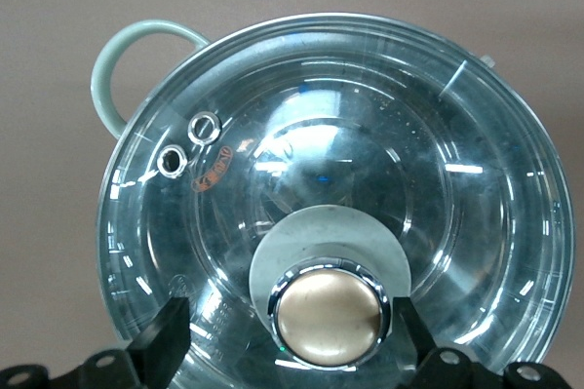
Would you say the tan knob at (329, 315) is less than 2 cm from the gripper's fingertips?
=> Nope
